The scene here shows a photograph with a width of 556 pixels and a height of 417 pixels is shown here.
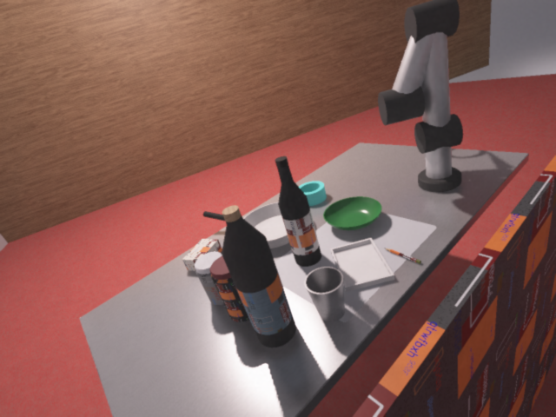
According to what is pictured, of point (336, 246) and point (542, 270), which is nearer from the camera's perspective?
point (542, 270)

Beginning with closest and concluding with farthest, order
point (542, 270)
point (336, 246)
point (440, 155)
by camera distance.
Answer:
point (542, 270) < point (336, 246) < point (440, 155)

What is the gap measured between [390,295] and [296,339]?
226 mm

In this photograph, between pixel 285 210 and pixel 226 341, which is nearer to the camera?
pixel 226 341

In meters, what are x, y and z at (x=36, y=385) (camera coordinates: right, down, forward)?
(-1.240, 0.906, 1.623)

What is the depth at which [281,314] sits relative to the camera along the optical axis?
0.629 metres

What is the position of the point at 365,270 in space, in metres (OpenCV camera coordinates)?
(0.215, 0.153, 0.779)

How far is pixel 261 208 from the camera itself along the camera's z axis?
3.739 ft

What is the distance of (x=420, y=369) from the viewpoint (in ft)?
1.034

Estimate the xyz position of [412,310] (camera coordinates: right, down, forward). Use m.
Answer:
(0.598, 0.455, 1.411)

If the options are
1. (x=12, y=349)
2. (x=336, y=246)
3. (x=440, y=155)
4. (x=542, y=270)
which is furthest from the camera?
(x=12, y=349)

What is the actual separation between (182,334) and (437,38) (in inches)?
39.13

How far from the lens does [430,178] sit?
1019 millimetres

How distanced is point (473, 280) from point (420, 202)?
0.637 metres

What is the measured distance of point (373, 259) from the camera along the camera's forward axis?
0.806 metres

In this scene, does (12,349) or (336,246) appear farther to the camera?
(12,349)

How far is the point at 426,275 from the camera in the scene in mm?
741

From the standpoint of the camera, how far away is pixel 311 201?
3.732ft

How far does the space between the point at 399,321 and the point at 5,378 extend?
6.851 ft

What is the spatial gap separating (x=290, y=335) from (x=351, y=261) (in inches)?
10.30

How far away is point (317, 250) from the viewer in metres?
0.849

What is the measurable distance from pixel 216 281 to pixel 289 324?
18.0cm

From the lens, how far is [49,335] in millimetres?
1948
